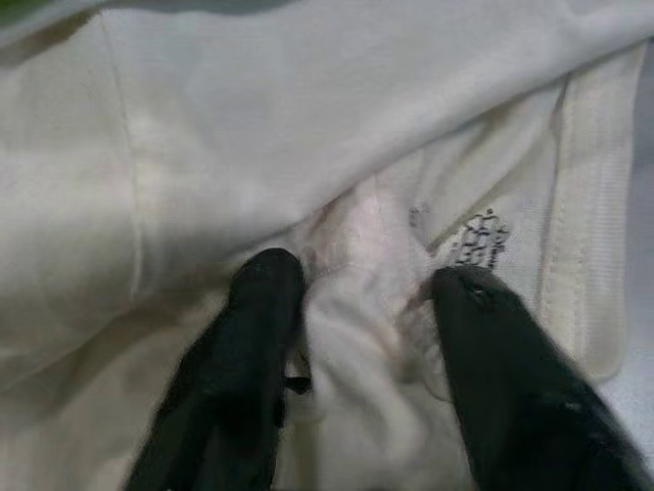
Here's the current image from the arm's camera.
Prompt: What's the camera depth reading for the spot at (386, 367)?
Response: About 8.9cm

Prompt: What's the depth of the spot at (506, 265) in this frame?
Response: About 11.1cm

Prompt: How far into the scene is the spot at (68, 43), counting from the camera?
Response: About 8.5cm

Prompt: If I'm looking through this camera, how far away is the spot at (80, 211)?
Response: About 7.9cm

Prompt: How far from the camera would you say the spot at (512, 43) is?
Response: About 10.2cm

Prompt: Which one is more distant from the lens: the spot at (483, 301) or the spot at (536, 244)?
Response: The spot at (536, 244)

